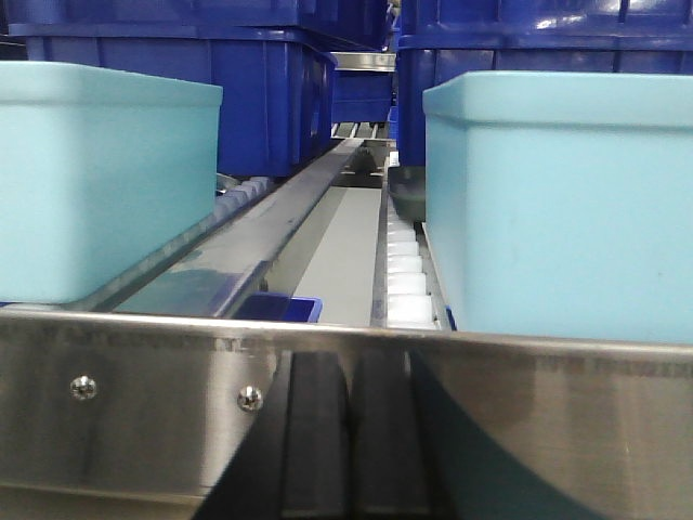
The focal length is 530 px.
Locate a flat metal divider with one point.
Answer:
[272,228]

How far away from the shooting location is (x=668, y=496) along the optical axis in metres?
0.200

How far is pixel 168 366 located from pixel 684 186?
0.217 meters

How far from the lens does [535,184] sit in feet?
0.720

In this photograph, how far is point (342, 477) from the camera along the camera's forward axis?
0.076 m

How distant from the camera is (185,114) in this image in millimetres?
399

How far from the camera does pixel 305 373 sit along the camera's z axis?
10.2cm

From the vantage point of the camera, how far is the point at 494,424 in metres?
0.207

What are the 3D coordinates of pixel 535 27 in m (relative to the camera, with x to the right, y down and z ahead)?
(0.205, -0.232, 0.585)

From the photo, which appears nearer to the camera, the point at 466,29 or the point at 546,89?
the point at 546,89

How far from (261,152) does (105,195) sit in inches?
14.41

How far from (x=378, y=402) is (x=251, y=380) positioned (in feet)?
0.429

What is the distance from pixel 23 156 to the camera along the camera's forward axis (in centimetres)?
25.2

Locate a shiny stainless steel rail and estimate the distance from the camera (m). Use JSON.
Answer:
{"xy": [142, 391], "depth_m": 0.209}

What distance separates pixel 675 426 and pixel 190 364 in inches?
7.31

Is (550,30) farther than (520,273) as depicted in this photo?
Yes

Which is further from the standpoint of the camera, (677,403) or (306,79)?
(306,79)

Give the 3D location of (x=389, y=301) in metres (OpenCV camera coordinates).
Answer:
(0.025, 0.035, 0.309)

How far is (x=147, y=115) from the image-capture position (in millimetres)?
333
